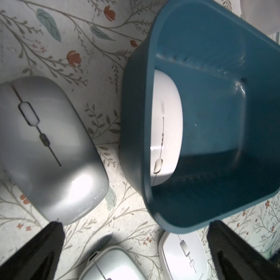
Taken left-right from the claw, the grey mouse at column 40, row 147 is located 2.4in left.
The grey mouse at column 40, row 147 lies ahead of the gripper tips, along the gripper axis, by 1.1in.
